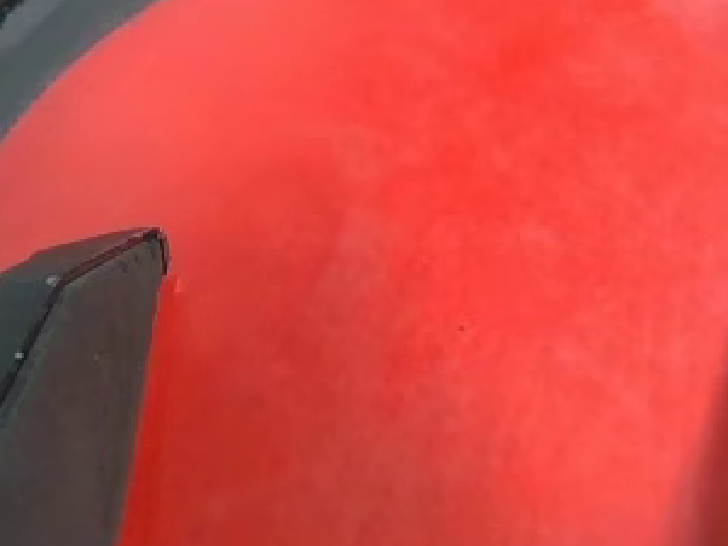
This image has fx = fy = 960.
the spot at pixel (540,107) camera distance - 12.0cm
the spot at pixel (480,423) distance from lens - 10.1cm
range to the spot at pixel (148,279) - 10.2cm
foreground pick, the spot at pixel (564,27) vs the spot at pixel (228,436) - the spot at pixel (228,436)
range the spot at pixel (480,423) to the spot at pixel (262,93) - 5.3cm
depth to the spot at pixel (194,259) - 11.3cm
depth at the spot at pixel (262,93) - 12.5cm
est. distance the spot at pixel (540,107) to the spot at pixel (564,27) - 1.5cm
